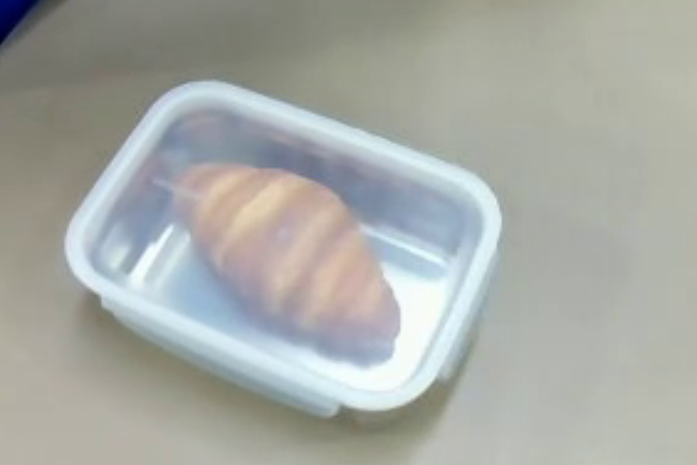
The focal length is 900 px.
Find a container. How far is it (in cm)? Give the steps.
Location: (426, 216)
Opposite edges: (98, 182), (473, 323)
Span in the image = sqrt((473 - 98)**2 + (323 - 182)**2) = 401 px
Real span ~ 19.4 cm
Distance = focal length * real span / span in the image = 900 * 19.4 / 401 = 43.5 cm
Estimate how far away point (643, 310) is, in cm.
46.1
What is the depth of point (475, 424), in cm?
43.4
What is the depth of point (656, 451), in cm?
42.4
